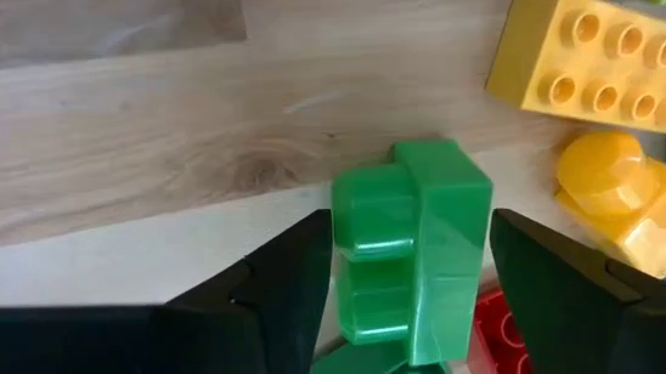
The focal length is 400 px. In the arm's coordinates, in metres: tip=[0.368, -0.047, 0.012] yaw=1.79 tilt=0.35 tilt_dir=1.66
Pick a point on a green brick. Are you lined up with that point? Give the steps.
Green brick: at (408, 247)
Where the gripper would land: (418, 227)
Offset right in the image ≈ -0.007 m
Offset up in the image ≈ 0.001 m
Image right, in the arm's axes = (cos(yaw), sin(yaw)) = (cos(1.79), sin(1.79)) = (-0.217, 0.976)
Image up, in the arm's axes = (-sin(yaw), cos(yaw)) = (-0.976, -0.217)
Move = offset right × image right + offset up × image up = -0.007 × (-0.217, 0.976) + 0.001 × (-0.976, -0.217) = (0.001, -0.007) m
Target = tip + move = (0.368, -0.047) + (0.001, -0.007) = (0.369, -0.054) m
Length of the move = √(0.001² + (-0.007)²) = 0.007 m
Lined up (within 0.02 m)? 0.007 < 0.02, so yes
